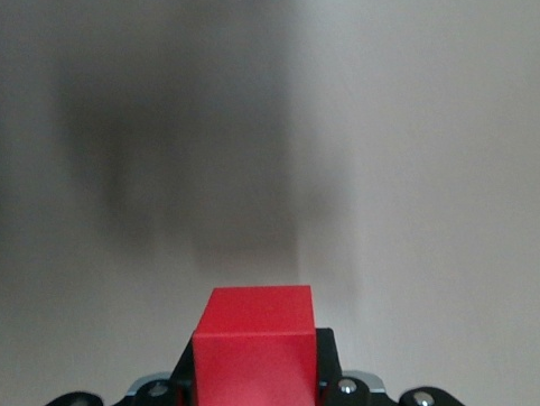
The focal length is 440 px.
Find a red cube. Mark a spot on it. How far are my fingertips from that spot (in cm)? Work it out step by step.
Where the fingertips would meet: pixel (263, 351), depth ≈ 16.4 cm
Red cube: pixel (255, 334), depth ≈ 12.1 cm
Ahead = object depth - fingertip depth = 12.1 - 16.4 = -4.3 cm
Right of the fingertips ≈ 0.1 cm
Down from the fingertips ≈ -2.0 cm
Total distance = √(ahead² + right² + down²) = √((-4.3)² + 0.1² + (-2.0)²) = 4.7 cm
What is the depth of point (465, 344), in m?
0.23
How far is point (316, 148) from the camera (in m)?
0.23
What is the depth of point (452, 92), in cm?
23.1
